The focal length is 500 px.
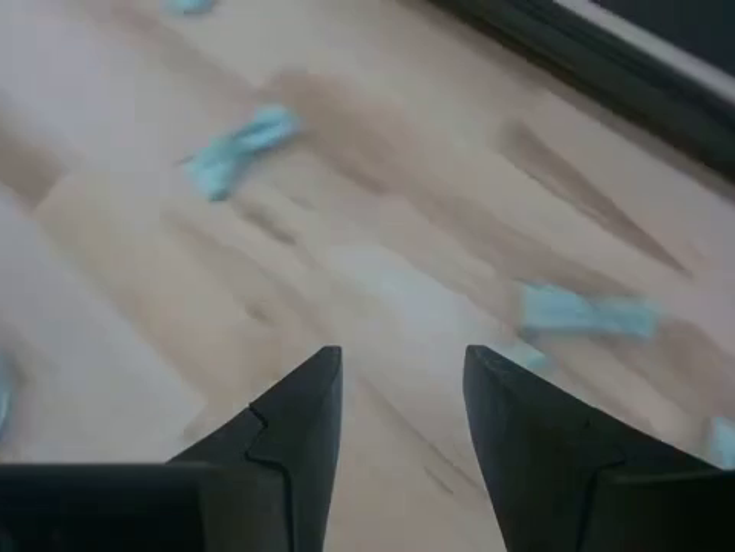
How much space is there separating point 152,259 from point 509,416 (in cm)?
21.4

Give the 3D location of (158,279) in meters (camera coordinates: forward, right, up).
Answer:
(0.244, -0.104, -0.002)

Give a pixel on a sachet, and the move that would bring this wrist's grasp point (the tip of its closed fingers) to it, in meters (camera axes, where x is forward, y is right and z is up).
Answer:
(588,316), offset (0.096, 0.083, 0.002)

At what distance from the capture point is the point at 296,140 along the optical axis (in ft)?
0.830

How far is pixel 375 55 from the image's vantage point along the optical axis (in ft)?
0.848

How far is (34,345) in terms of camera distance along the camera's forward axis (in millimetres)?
244

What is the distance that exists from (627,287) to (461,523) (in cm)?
12.3

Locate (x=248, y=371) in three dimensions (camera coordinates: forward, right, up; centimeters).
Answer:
(22.9, -5.5, -4.4)

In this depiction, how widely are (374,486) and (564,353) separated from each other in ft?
0.326

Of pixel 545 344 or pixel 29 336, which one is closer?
pixel 545 344

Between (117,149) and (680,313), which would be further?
(117,149)

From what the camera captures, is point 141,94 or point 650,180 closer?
point 650,180

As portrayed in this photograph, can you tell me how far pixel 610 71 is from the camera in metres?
0.225

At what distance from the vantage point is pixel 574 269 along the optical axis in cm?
22.2

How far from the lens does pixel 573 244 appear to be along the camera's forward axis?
0.224 meters

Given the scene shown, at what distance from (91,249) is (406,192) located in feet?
0.540

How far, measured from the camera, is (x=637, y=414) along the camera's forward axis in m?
0.205

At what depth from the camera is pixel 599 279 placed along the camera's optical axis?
0.220 meters
